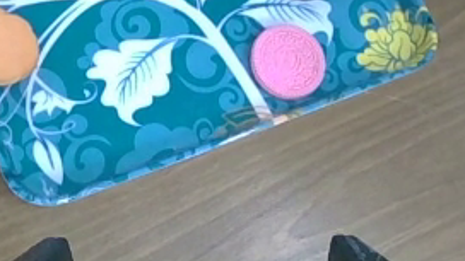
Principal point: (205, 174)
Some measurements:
Assuming the axes x right, y down, z forward, what is the location of the pink cookie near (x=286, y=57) in cm relative to the camera?
(4.6, -6.7, 37.9)
